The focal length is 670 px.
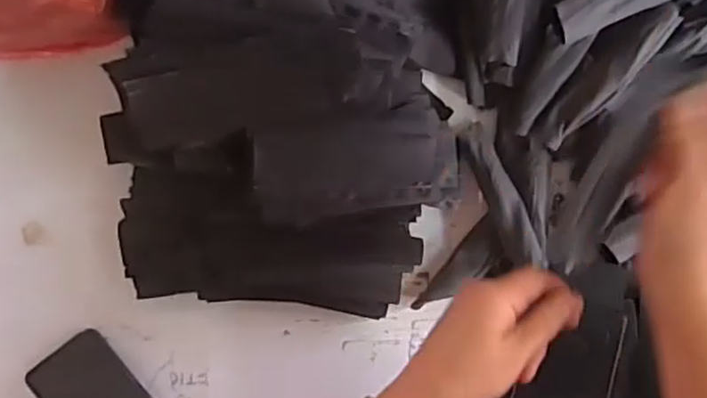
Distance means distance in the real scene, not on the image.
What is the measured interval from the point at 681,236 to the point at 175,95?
1.285ft

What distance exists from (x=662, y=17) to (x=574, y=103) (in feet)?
0.32

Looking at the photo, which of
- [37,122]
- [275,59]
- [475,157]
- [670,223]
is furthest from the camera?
[37,122]

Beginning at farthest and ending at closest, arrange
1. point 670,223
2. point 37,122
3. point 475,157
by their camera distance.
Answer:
point 37,122
point 475,157
point 670,223

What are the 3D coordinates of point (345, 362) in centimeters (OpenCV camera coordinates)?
(-0.6, 15.9, 64.8)

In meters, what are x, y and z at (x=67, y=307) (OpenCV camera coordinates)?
(-0.263, 0.103, 0.663)

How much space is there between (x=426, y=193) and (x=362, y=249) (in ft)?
0.28

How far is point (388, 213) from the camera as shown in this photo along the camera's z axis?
2.039 ft

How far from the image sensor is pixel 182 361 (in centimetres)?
65.7

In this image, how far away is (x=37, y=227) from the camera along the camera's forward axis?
0.68 metres

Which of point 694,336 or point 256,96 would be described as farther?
point 256,96

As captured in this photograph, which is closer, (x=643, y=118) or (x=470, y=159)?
(x=643, y=118)

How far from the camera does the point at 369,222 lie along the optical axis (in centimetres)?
62.5

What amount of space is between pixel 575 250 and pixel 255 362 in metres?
0.36

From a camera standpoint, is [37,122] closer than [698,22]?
No

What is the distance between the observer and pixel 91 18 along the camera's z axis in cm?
55.9

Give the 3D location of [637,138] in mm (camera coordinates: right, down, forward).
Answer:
(171, -37, 388)

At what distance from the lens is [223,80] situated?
1.816 ft

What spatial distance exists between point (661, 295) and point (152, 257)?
0.44m

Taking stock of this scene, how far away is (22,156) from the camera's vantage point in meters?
0.68

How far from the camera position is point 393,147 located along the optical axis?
58.5 centimetres

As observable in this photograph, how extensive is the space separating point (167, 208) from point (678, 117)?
429 mm

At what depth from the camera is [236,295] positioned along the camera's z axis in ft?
2.04
